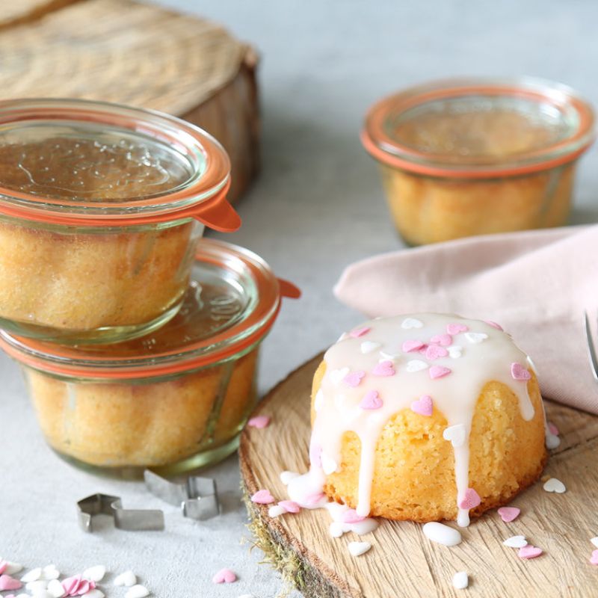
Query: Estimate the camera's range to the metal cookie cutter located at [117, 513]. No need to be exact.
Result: 22 inches
